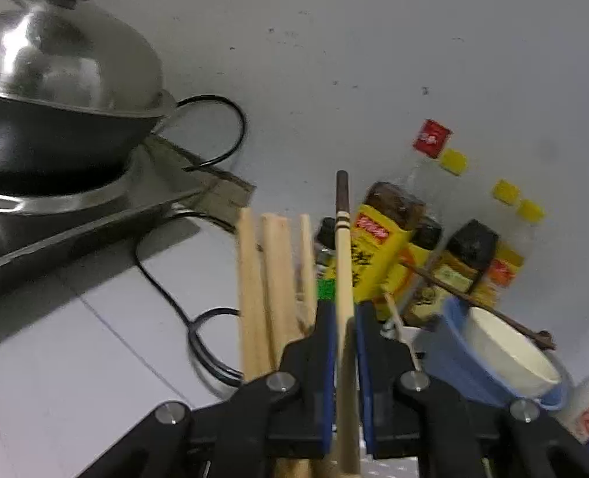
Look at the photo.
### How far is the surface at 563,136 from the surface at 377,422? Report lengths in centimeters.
49.5 centimeters

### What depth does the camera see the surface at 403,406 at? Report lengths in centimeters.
7.3 centimeters

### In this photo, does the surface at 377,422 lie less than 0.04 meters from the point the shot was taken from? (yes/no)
no

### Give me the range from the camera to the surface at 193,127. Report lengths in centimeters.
51.3 centimeters

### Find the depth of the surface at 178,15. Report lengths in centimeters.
46.8 centimeters

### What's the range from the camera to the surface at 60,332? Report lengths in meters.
0.245 meters

